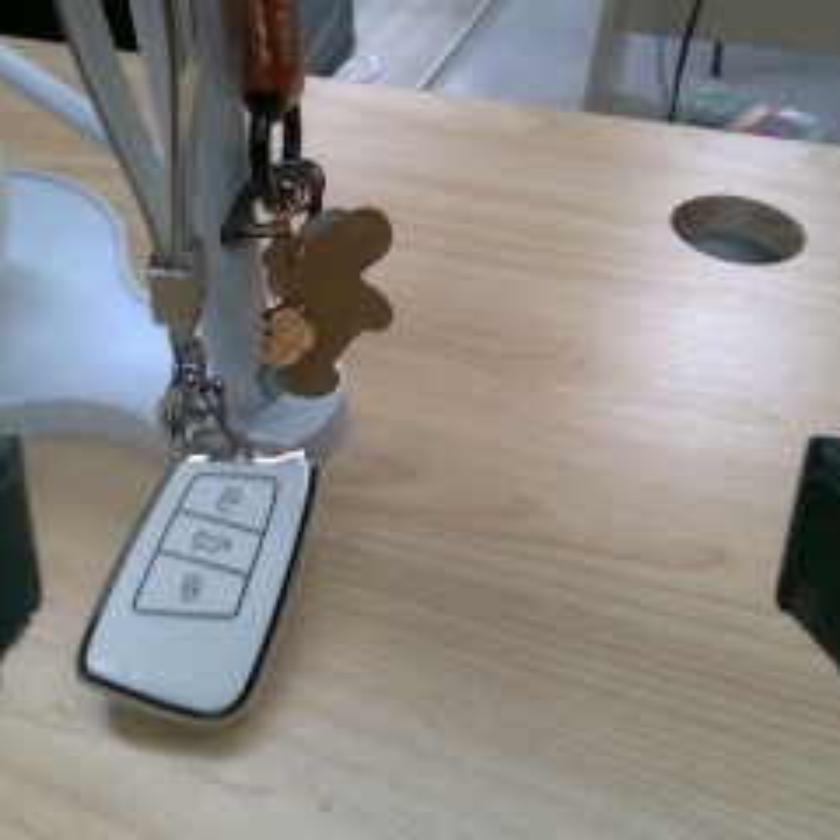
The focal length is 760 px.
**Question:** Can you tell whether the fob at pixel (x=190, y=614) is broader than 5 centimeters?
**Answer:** no

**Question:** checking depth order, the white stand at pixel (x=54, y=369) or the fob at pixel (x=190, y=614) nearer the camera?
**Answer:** Of the white stand at pixel (x=54, y=369) and the fob at pixel (x=190, y=614), the shallower in depth is the fob.

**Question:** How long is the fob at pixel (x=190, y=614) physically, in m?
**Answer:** The length of the fob at pixel (x=190, y=614) is about 0.059 meters.

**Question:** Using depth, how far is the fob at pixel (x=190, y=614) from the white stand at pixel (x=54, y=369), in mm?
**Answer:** The fob at pixel (x=190, y=614) and the white stand at pixel (x=54, y=369) sit about 107 millimeters from each other.

